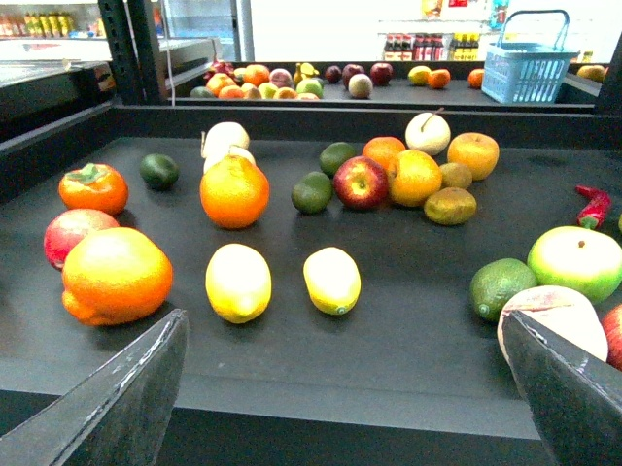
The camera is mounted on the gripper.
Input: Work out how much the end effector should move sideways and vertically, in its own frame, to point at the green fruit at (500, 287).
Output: right by 7.1 in, then down by 6.5 in
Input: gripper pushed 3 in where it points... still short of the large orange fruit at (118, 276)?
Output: yes
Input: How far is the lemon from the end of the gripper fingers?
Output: roughly 11.5 in
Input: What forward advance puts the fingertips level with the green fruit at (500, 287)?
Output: roughly 9.1 in
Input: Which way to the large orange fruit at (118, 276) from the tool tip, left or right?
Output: left
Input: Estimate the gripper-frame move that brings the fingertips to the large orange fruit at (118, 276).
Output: left by 7.4 in, then down by 5.6 in, then forward by 8.5 in
